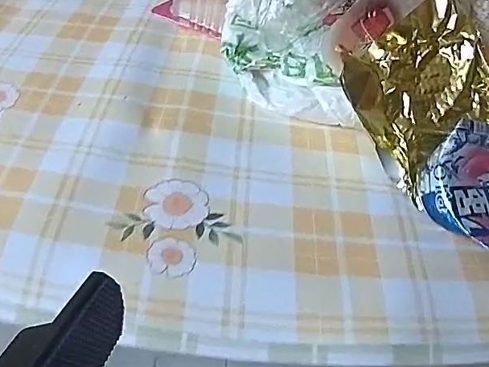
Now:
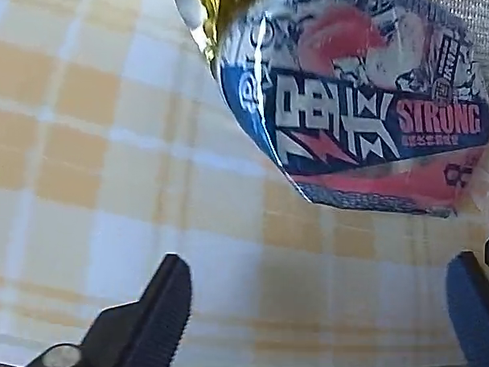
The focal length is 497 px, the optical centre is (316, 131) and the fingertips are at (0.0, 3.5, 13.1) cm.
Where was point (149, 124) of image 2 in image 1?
[392, 234]
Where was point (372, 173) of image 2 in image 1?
out of view
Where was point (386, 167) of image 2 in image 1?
out of view
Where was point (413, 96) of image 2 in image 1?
out of view
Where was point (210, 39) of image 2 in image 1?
[407, 185]
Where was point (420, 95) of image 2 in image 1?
out of view
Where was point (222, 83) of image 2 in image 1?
[422, 204]
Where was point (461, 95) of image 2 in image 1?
out of view
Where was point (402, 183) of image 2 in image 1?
out of view
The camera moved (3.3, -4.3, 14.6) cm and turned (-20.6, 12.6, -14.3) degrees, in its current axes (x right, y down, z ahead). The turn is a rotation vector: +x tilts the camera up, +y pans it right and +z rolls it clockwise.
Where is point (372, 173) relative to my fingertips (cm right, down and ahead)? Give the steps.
Match in image 1: out of view, so can't triangulate
Depth ~ 18.0 cm
Right of the camera = (x - centre x) * depth / focal length = (372 - 316) * 18.0 / 497 = 2.0 cm
Down from the camera = (y - centre y) * depth / focal length = (173 - 131) * 18.0 / 497 = 1.5 cm
From the fingertips = (right, down, depth) - fingertips = (2.0, 1.5, 18.0) - (0.0, 3.5, 13.1) = (2.0, -2.0, 4.9) cm
Would closing now pinch that exact spot? no
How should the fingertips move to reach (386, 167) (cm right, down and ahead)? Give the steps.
Match in image 1: out of view, so can't triangulate
Depth ~ 18.4 cm
Right of the camera = (x - centre x) * depth / focal length = (386 - 316) * 18.4 / 497 = 2.6 cm
Down from the camera = (y - centre y) * depth / focal length = (167 - 131) * 18.4 / 497 = 1.3 cm
From the fingertips = (right, down, depth) - fingertips = (2.6, 1.3, 18.4) - (0.0, 3.5, 13.1) = (2.6, -2.2, 5.3) cm
Would closing now pinch that exact spot? no
